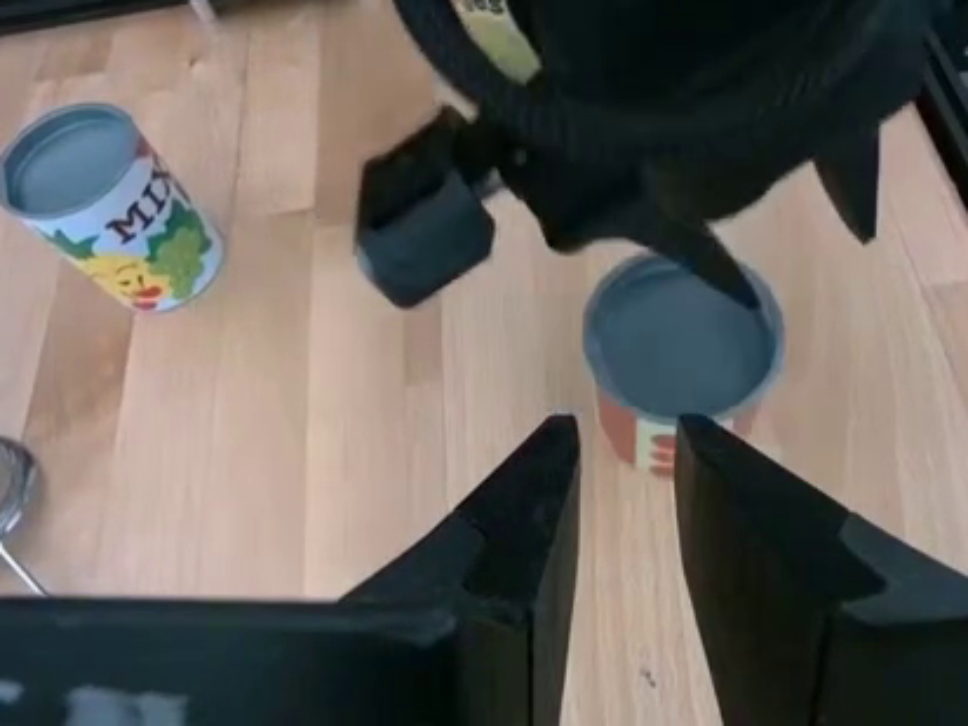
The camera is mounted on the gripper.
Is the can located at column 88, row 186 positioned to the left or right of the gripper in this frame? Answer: Left.
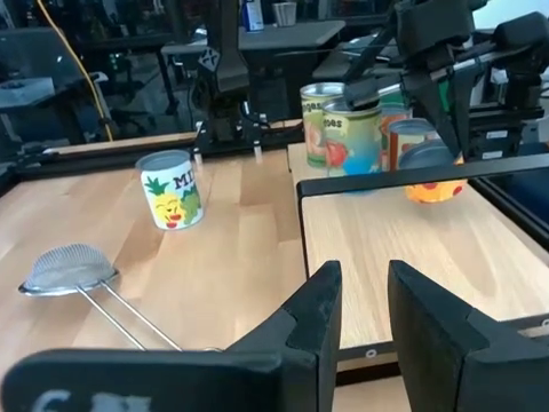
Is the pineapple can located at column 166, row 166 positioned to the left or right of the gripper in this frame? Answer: Left.
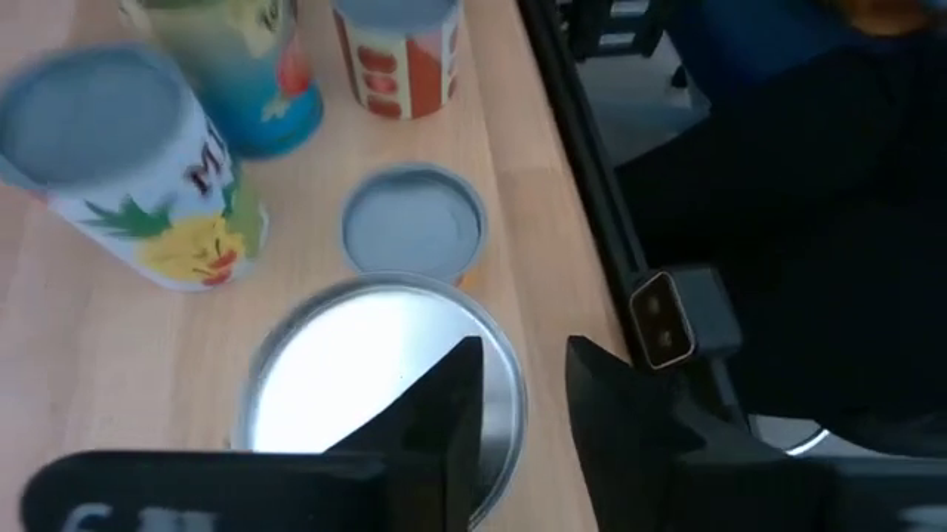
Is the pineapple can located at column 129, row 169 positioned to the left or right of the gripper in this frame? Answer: Left.
